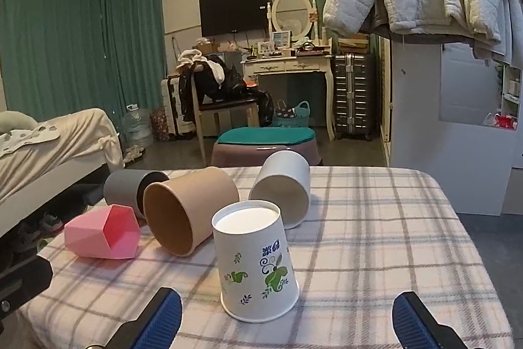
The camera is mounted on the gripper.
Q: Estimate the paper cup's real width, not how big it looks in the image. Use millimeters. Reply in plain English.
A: About 58 mm, judging by the image.
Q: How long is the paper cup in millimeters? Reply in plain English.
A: I'd put the paper cup at 103 mm.
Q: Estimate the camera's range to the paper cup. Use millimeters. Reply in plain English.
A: I'd say 217 mm.
